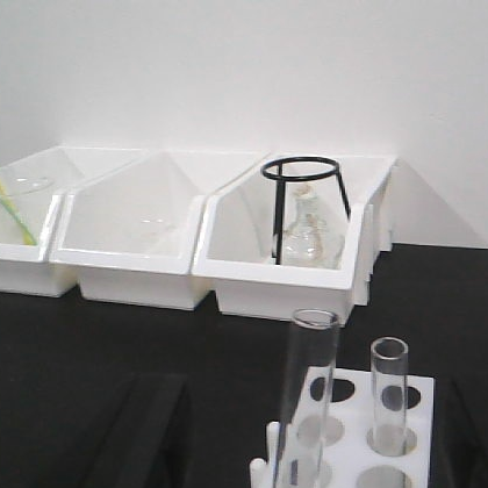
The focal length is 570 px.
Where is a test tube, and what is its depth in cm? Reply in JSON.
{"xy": [388, 440], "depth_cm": 25.6}
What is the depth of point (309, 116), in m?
0.686
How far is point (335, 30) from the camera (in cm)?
63.9
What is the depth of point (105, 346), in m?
0.524
